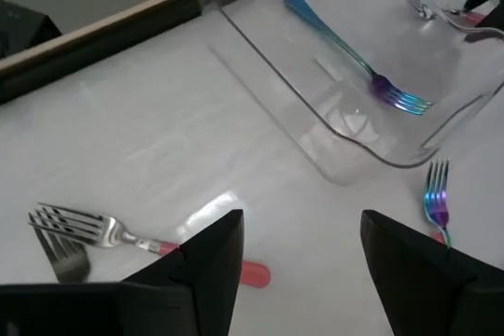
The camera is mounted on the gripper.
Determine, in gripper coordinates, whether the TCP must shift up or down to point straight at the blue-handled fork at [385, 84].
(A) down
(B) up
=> B
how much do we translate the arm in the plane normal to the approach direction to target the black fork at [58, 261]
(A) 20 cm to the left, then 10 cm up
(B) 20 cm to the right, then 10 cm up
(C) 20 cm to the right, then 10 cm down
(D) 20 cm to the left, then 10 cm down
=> D
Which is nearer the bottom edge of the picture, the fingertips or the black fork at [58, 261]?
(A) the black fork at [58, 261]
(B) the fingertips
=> A
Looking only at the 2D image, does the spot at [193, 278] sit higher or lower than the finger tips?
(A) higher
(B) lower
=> B
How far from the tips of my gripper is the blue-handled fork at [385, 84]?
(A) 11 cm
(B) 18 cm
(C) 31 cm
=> C
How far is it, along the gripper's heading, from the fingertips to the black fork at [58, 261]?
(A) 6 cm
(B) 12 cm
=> B
